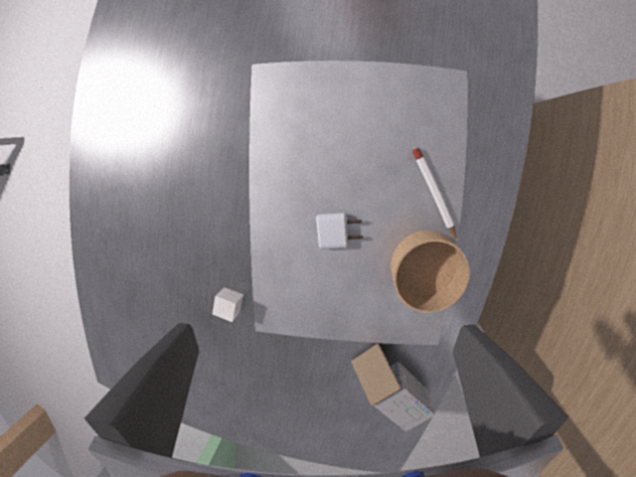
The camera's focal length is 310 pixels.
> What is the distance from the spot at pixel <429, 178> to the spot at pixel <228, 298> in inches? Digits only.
11.5
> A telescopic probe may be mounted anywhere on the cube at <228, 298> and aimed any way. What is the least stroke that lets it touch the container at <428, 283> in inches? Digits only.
7.9
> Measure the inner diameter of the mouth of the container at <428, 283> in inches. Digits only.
3.3
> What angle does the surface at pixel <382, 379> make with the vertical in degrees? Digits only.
39
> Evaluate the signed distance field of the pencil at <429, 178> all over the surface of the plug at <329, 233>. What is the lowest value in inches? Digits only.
3.4
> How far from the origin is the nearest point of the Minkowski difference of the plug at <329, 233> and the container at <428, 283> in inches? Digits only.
1.7
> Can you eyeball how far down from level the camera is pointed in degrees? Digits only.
73
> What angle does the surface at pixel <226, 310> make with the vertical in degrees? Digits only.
90
